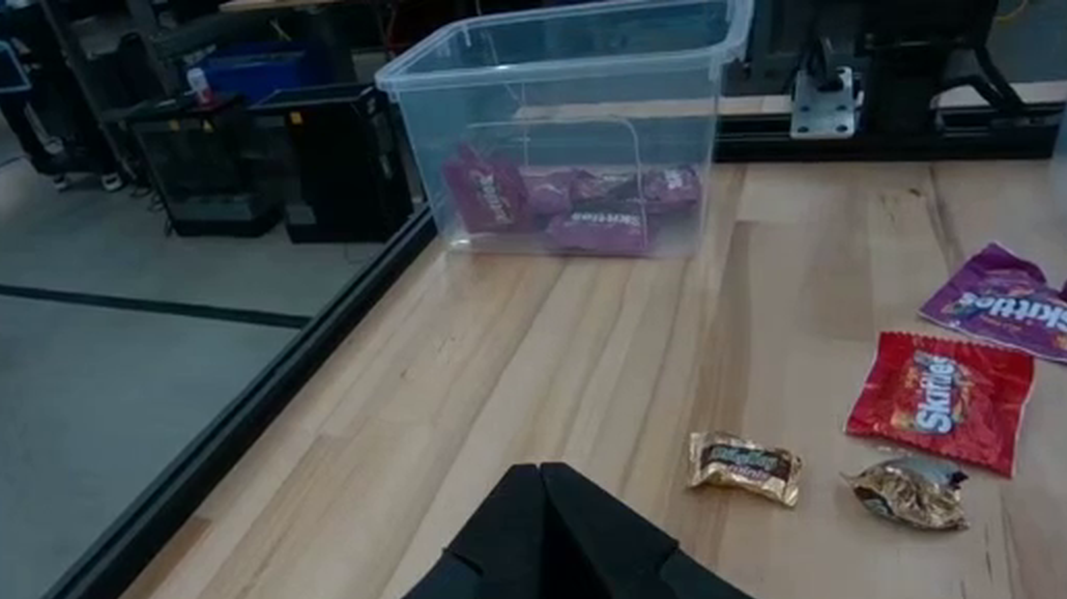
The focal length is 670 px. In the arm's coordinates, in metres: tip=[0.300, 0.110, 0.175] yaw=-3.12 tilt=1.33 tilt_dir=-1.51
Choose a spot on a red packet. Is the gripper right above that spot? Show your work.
Red packet: pixel (947, 386)
Going straight down, the gripper lands: below the picture
Error right in the picture ≈ 0.210 m
Error up in the picture ≈ 0.197 m
Picture right, in the arm's axes = (cos(yaw), sin(yaw)) = (cos(-3.12), sin(-3.12)) = (-1.000, -0.022)
Picture up, in the arm's axes = (-sin(yaw), cos(yaw)) = (0.022, -1.000)
Move = error right * picture right + error up * picture up = 0.210 * (-1.000, -0.022) + 0.197 * (0.022, -1.000) = (-0.206, -0.202) m
Goal = tip + move = (0.300, 0.110) + (-0.206, -0.202) = (0.094, -0.092) m
Length of the move = sqrt((-0.206)^2 + (-0.202)^2) = 0.289 m
Lined up (within 0.02 m)? 0.289 >= 0.02, so no
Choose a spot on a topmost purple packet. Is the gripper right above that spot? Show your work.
Topmost purple packet: pixel (997, 303)
Going straight down, the gripper lands: below the picture
Error right in the picture ≈ 0.278 m
Error up in the picture ≈ 0.268 m
Picture right, in the arm's axes = (cos(yaw), sin(yaw)) = (cos(-3.12), sin(-3.12)) = (-1.000, -0.022)
Picture up, in the arm's axes = (-sin(yaw), cos(yaw)) = (0.022, -1.000)
Move = error right * picture right + error up * picture up = 0.278 * (-1.000, -0.022) + 0.268 * (0.022, -1.000) = (-0.272, -0.274) m
Goal = tip + move = (0.300, 0.110) + (-0.272, -0.274) = (0.028, -0.164) m
Length of the move = sqrt((-0.272)^2 + (-0.274)^2) = 0.386 m
Lined up (within 0.02 m)? 0.386 >= 0.02, so no
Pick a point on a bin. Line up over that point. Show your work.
Bin: pixel (556, 96)
Going straight down, the gripper lands: below the picture
Error right in the picture ≈ 0.042 m
Error up in the picture ≈ 0.399 m
Picture right, in the arm's axes = (cos(yaw), sin(yaw)) = (cos(-3.12), sin(-3.12)) = (-1.000, -0.022)
Picture up, in the arm's axes = (-sin(yaw), cos(yaw)) = (0.022, -1.000)
Move = error right * picture right + error up * picture up = 0.042 * (-1.000, -0.022) + 0.399 * (0.022, -1.000) = (-0.033, -0.400) m
Goal = tip + move = (0.300, 0.110) + (-0.033, -0.400) = (0.267, -0.290) m
Length of the move = sqrt((-0.033)^2 + (-0.400)^2) = 0.401 m
Lined up already (within 0.02 m)? 0.401 >= 0.02, so no
